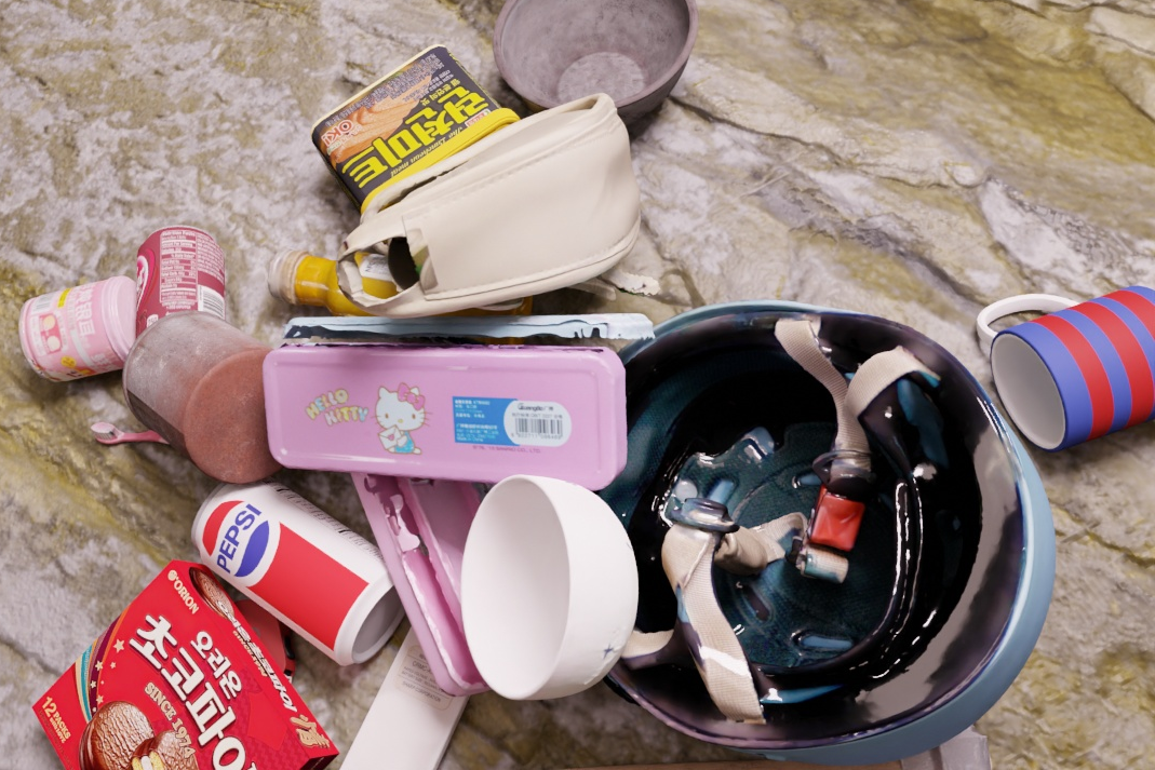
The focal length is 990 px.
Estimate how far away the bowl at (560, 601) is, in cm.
47.9
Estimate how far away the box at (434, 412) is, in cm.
56.8
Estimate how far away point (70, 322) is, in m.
0.700
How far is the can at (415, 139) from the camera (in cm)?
73.3
